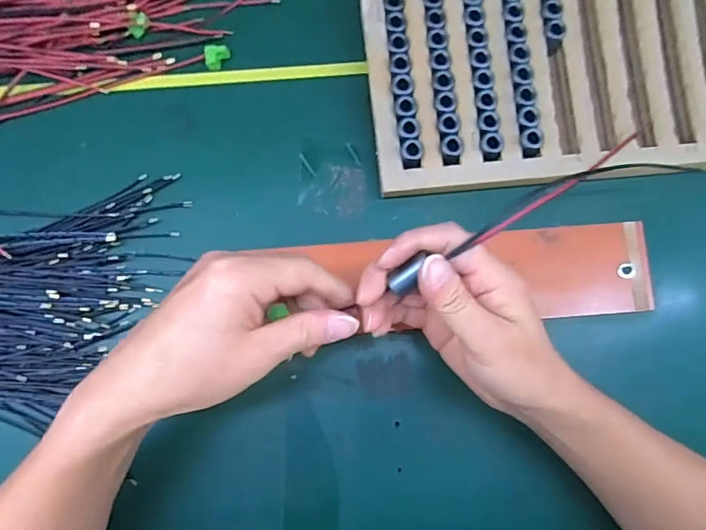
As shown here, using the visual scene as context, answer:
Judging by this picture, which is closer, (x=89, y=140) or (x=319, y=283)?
(x=319, y=283)

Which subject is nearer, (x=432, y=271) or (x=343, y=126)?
(x=432, y=271)

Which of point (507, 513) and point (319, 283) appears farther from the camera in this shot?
point (507, 513)

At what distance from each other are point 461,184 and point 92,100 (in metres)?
0.310

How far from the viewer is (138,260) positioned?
400mm

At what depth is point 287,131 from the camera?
1.367 feet

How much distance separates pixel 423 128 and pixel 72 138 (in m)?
0.288

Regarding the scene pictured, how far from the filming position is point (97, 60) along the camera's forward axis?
0.421m

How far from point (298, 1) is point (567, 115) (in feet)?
0.814

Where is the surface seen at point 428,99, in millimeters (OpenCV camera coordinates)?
(59, -129, 394)

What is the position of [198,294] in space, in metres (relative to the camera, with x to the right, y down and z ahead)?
(-0.080, 0.016, 0.259)

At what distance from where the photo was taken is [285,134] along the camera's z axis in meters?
0.417

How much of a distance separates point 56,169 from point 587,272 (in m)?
0.438

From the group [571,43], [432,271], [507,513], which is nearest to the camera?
[432,271]

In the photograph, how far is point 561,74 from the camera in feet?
1.361

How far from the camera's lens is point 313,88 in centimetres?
41.2

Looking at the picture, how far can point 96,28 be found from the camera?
0.416 meters

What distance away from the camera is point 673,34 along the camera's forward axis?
41.1 cm

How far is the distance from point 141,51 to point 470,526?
1.534ft

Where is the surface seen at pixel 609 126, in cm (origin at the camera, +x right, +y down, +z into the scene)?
(20.6, -11.0, 40.0)

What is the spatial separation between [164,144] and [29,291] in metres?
0.154

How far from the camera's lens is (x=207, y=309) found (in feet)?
0.846

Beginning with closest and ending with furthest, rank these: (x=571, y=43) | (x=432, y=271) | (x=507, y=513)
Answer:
(x=432, y=271), (x=507, y=513), (x=571, y=43)
